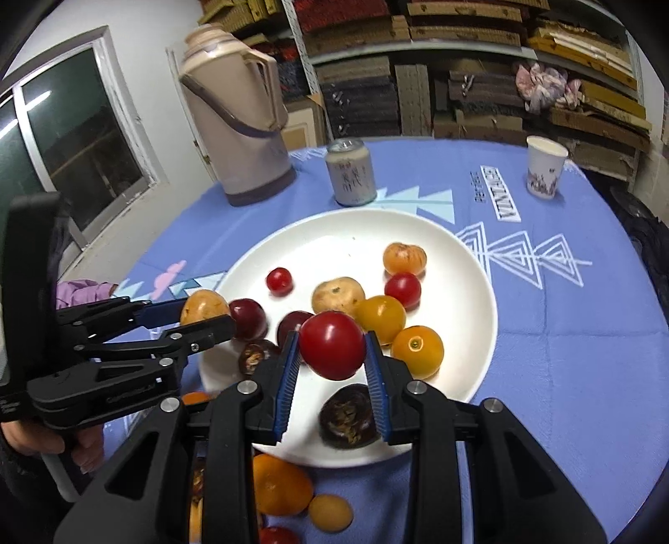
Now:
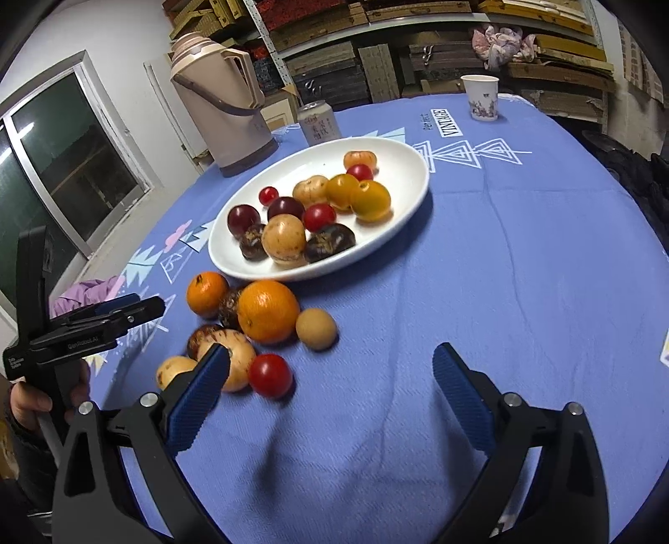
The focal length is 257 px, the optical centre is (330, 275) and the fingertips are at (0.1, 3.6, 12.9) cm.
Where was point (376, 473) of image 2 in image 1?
out of view
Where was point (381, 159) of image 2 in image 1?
[431, 259]
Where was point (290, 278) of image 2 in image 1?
[303, 464]
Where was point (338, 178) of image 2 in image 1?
[378, 303]
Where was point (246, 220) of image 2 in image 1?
[248, 324]
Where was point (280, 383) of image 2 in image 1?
out of view
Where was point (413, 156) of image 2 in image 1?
[472, 267]
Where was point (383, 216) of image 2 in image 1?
[430, 375]
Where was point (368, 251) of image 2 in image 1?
[399, 451]
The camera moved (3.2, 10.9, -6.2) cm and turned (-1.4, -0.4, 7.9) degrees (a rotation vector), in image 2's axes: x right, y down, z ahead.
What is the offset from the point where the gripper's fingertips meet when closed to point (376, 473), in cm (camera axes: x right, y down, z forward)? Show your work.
Match in image 1: out of view, so can't triangulate
Depth by eye ≈ 10.9 cm
Right of the camera ≈ 2.6 cm
Down from the camera ≈ 10.9 cm
Offset = (right, down, depth) - fingertips = (2.6, 10.9, 10.9) - (0.1, 3.6, 12.9) = (2.5, 7.3, -2.0) cm
If I closed now, would that point be between the fingertips? no
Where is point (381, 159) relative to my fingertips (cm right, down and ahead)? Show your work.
Match in image 1: (431, 259)
Lens distortion: too large to triangulate
Depth by eye ≈ 29.9 cm
Right of the camera ≈ 6.6 cm
Down from the camera ≈ -14.7 cm
Offset = (right, down, depth) - fingertips = (6.6, -14.7, 29.9) - (0.1, 3.6, 12.9) = (6.5, -18.3, 17.0) cm
If I closed now, would that point be between the fingertips? no
